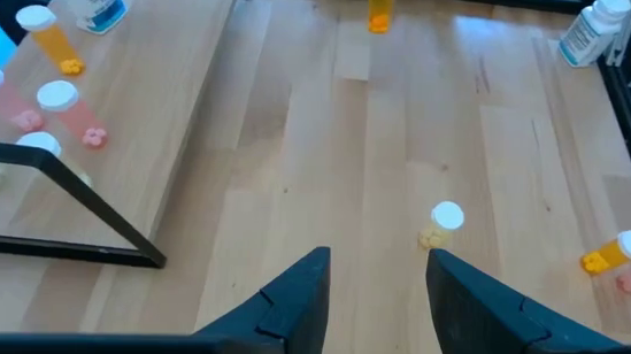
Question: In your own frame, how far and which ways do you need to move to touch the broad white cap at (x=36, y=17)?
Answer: left: 11.2 inches / up: 3.8 inches / forward: 10.4 inches

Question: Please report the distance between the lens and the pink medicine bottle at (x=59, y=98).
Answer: about 11.3 inches

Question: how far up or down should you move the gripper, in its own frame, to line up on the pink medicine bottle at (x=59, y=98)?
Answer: up: 1.3 inches

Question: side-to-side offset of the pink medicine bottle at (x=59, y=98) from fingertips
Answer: left: 9.3 inches

